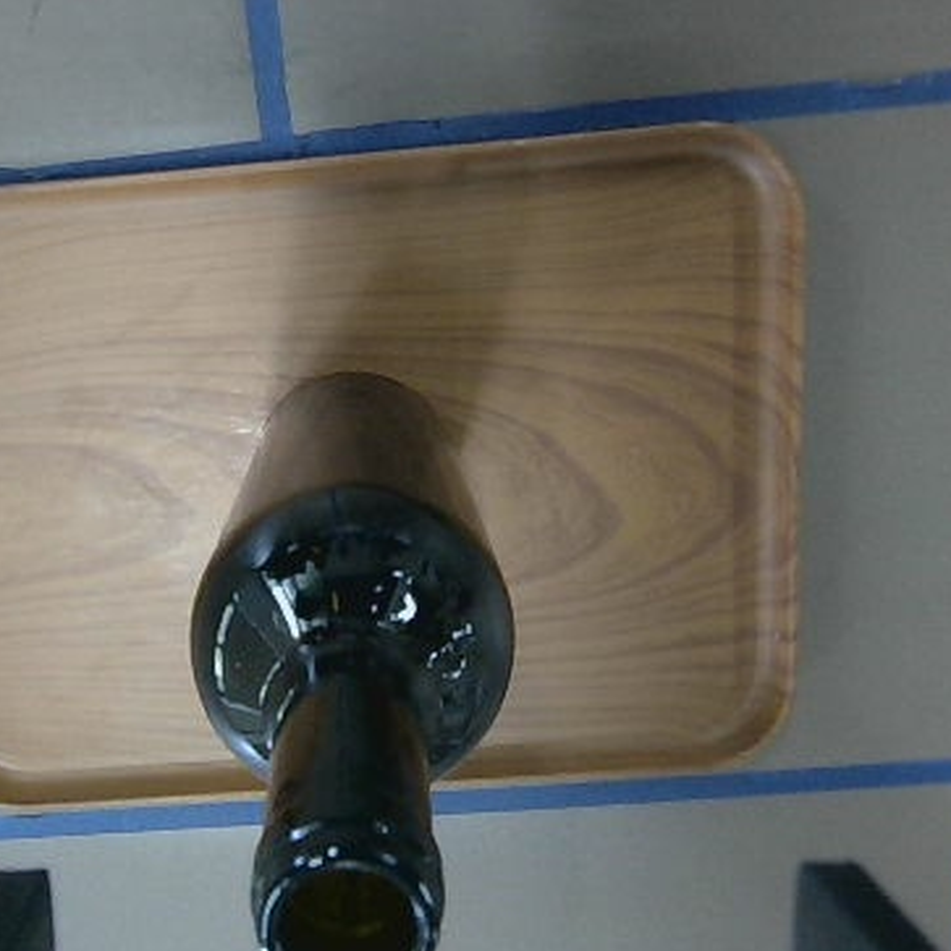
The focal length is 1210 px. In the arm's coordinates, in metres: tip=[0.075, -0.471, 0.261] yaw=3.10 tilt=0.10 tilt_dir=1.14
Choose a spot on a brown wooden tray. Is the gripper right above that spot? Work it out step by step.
Brown wooden tray: pixel (85, 344)
Going straight down, the gripper lands at: (409, 782)
Offset right in the image ≈ -0.103 m
Offset up in the image ≈ 0.045 m
Image right, in the arm's axes = (cos(yaw), sin(yaw)) = (cos(3.10), sin(3.10)) = (-0.999, 0.042)
Image up, in the arm's axes = (-sin(yaw), cos(yaw)) = (-0.042, -0.999)
Move = offset right × image right + offset up × image up = -0.103 × (-0.999, 0.042) + 0.045 × (-0.042, -0.999) = (0.101, -0.049) m
Goal = tip + move = (0.075, -0.471) + (0.101, -0.049) = (0.176, -0.520) m
Length of the move = √(0.101² + (-0.049)²) = 0.112 m
Lined up (within 0.02 m)? 0.112 ≥ 0.02, so no
